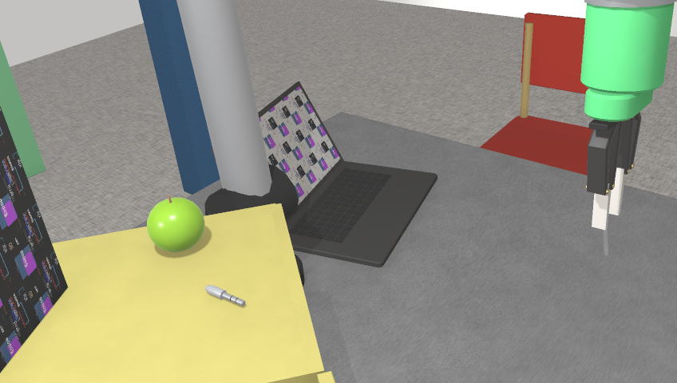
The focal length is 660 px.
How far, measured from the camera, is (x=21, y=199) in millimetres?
675

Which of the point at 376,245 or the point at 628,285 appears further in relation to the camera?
the point at 376,245

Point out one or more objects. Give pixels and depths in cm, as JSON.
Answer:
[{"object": "laptop", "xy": [337, 187], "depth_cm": 137.6}, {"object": "plug", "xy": [223, 294], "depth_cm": 70.9}]

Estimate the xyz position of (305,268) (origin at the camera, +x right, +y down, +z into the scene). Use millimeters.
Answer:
(-59, 137, 1165)

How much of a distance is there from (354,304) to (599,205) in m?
0.507

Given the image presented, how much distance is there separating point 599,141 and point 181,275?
1.545 feet

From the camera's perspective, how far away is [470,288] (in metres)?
1.079

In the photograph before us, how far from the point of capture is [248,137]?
960 mm

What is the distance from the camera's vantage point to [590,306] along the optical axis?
1.019 meters

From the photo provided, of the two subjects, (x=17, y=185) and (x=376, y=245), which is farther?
(x=376, y=245)

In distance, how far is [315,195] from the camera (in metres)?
1.360

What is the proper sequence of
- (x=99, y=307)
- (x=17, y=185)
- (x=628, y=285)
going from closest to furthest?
(x=17, y=185), (x=99, y=307), (x=628, y=285)

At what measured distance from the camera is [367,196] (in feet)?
4.378

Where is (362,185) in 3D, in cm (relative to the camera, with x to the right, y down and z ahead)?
(5.1, -1.3, 137.5)

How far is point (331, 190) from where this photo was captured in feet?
4.492

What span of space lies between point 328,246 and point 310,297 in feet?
0.421

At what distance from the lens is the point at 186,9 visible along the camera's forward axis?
870 mm

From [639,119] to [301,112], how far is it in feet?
2.755
